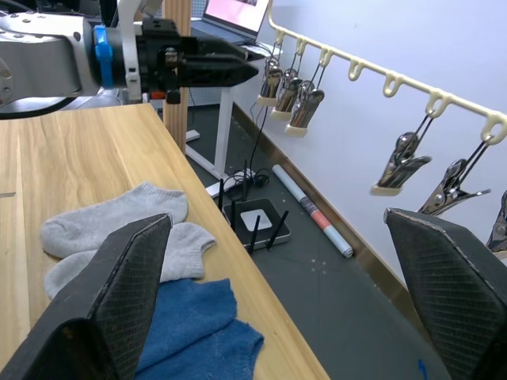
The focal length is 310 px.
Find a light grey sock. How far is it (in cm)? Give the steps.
Pixel: (80, 229)
Edges: (42, 240), (184, 195)
Size in the image = sqrt((184 - 42)^2 + (240 - 195)^2) = 149 px
Physical size: about 18.2 cm
Distance from the camera = focal length * physical size / size in the image = 310 * 18.2 / 149 = 37.9 cm
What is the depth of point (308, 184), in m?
1.544
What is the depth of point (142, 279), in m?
0.078
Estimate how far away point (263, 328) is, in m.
0.323
